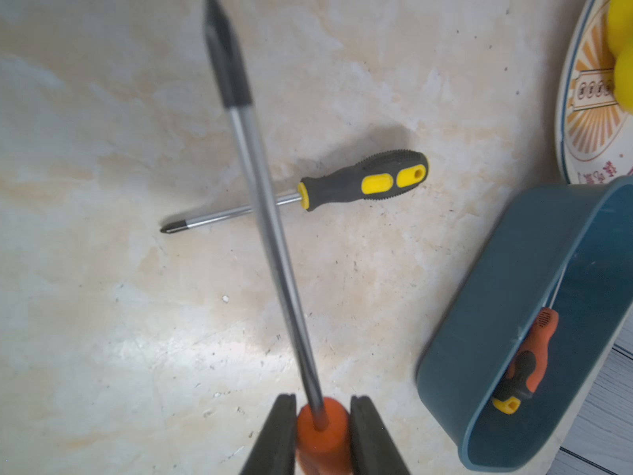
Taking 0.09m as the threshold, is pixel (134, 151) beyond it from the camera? yes
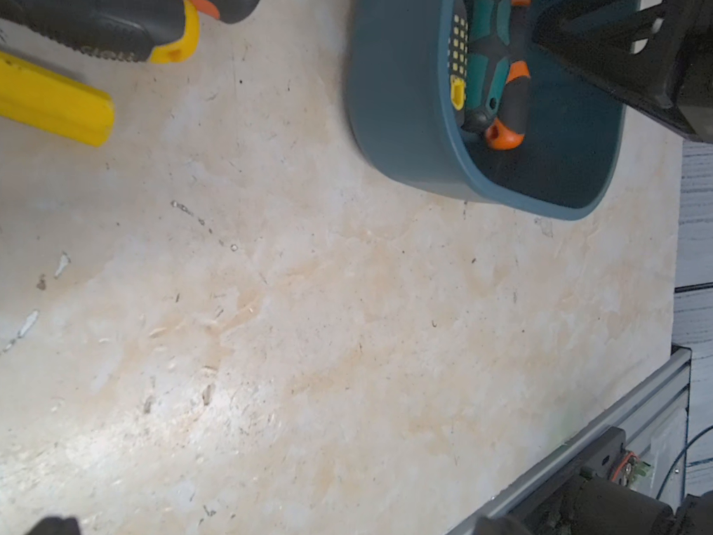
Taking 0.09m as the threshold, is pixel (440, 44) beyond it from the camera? yes
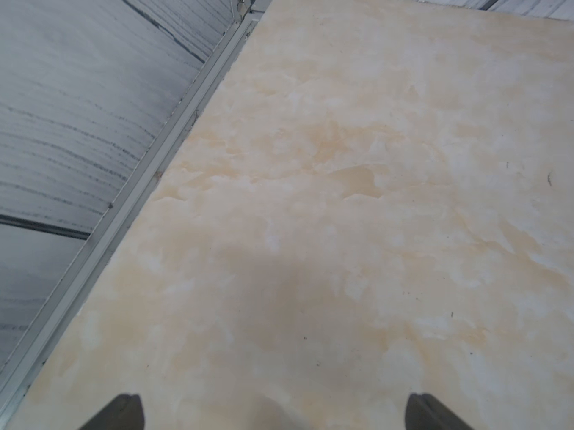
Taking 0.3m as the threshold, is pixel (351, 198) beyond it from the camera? no
